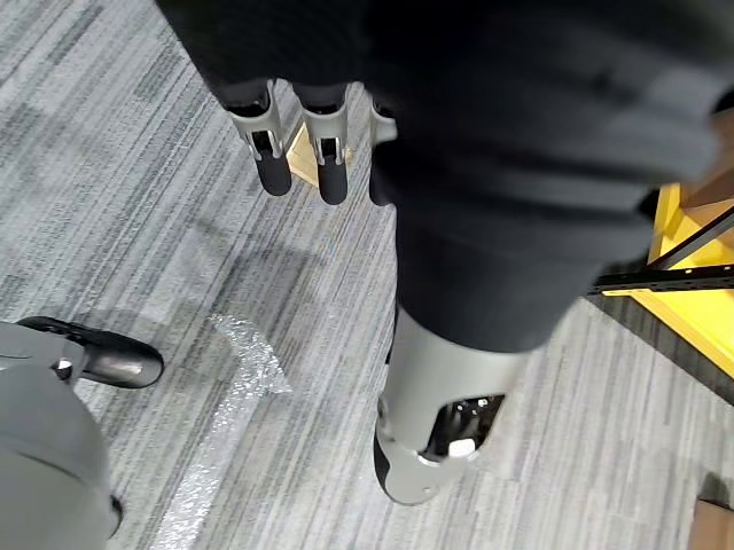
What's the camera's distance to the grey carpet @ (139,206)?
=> 566mm.
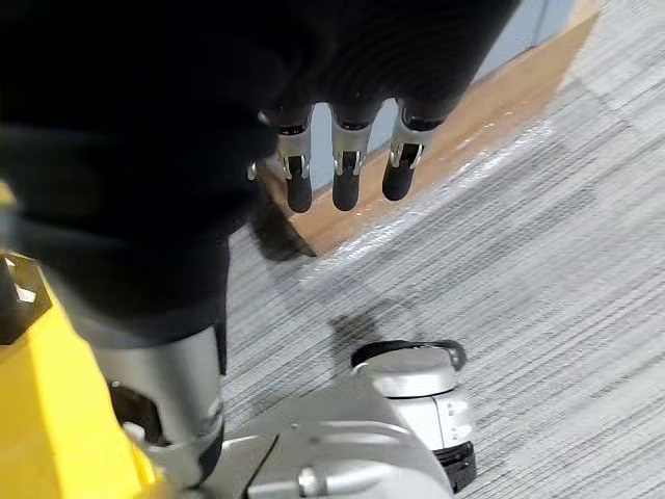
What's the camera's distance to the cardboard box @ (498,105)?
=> 517mm.
